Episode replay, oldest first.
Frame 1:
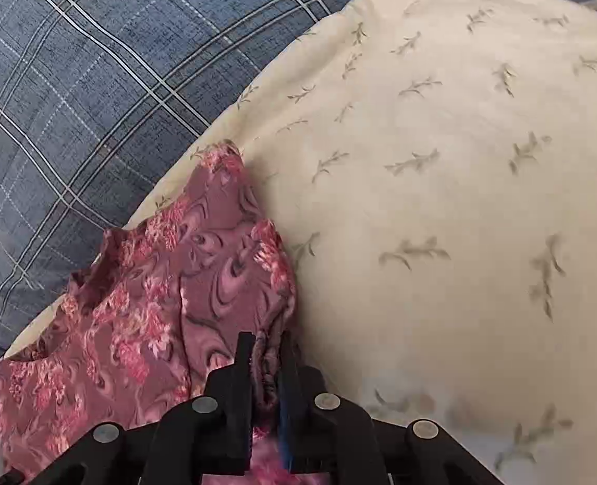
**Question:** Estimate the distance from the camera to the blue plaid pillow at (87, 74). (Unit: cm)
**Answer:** 22.2 cm.

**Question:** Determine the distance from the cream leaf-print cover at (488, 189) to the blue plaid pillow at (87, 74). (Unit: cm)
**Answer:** 32.3 cm.

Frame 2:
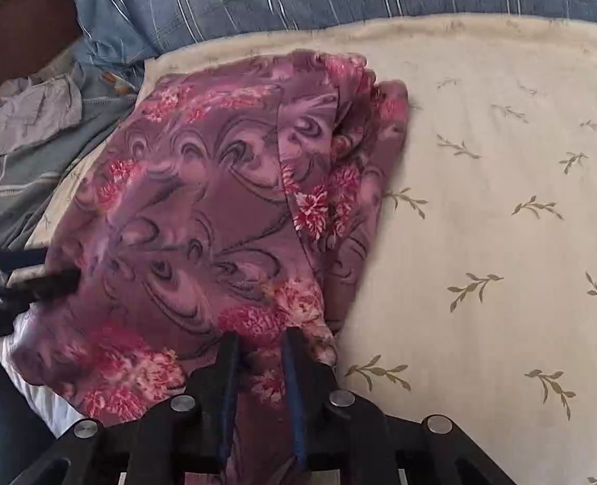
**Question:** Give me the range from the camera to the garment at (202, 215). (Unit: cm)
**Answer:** 14.0 cm.

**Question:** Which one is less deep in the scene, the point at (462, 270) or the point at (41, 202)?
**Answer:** The point at (462, 270).

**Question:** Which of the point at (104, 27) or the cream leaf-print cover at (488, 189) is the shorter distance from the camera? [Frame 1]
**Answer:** The cream leaf-print cover at (488, 189).

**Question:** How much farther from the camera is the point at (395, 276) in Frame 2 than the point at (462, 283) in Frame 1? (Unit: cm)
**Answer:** 3.5 cm.

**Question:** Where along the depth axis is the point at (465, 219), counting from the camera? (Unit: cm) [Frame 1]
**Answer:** 11.1 cm.

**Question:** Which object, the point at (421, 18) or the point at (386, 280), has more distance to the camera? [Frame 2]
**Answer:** The point at (421, 18).

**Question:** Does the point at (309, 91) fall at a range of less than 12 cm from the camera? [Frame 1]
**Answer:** No.

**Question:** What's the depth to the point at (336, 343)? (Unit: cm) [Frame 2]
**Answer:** 12.8 cm.

